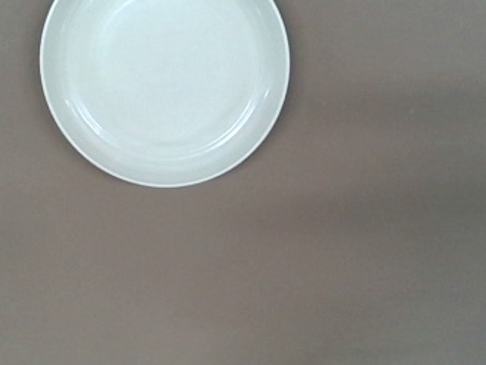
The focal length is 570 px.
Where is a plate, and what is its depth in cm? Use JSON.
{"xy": [166, 46], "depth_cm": 46.8}
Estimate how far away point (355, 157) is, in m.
0.509
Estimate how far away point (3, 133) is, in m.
0.496
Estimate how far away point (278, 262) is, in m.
0.545
